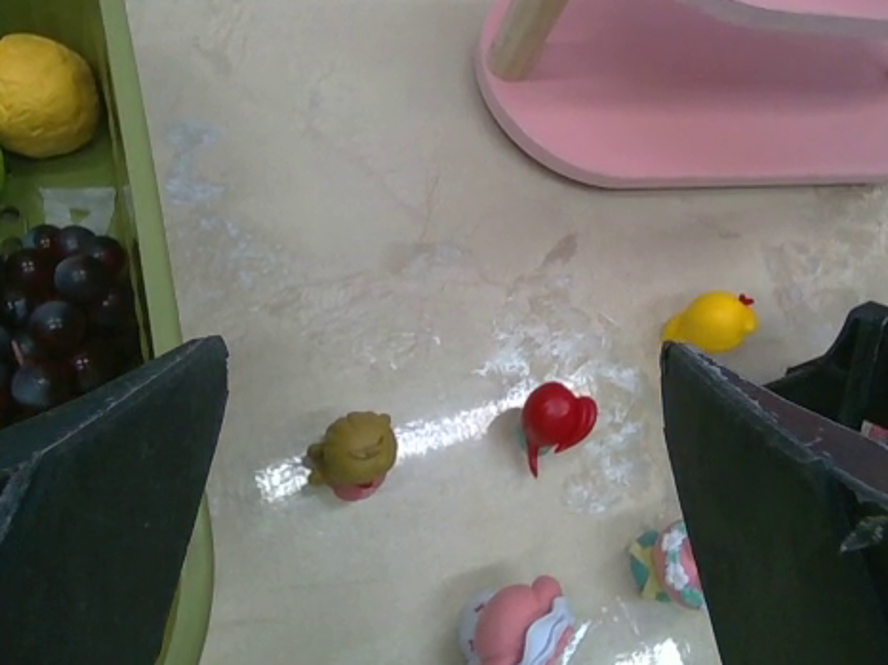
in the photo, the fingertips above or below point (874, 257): below
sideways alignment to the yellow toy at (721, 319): right: 6.0 inches
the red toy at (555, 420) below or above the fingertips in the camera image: below
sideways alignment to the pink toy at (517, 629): right: 1.0 inches
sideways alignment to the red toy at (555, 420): right: 1.9 inches
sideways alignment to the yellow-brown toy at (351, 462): left: 2.0 inches
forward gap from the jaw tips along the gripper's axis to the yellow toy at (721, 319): 6.8 inches
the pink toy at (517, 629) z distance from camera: 12.9 inches
